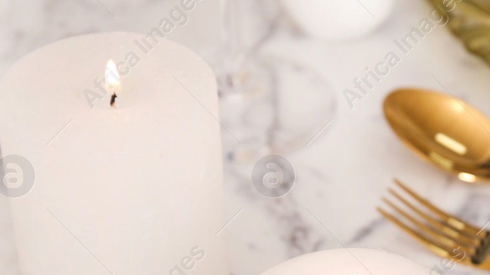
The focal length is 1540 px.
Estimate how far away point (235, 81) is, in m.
0.653
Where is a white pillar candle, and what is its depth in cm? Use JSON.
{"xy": [117, 207], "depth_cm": 48.3}
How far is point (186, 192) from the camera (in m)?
0.493
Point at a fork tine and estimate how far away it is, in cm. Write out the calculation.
Location: (439, 224)
Endpoints: (386, 190), (476, 246)
Apparent size = sqrt((476 - 386)**2 + (246 - 190)**2) = 106 px
Real size ~ 4.0 cm
Distance from the camera = focal length * real size / apparent size = 1540 * 4.0 / 106 = 58.1 cm
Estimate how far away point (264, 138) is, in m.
0.632
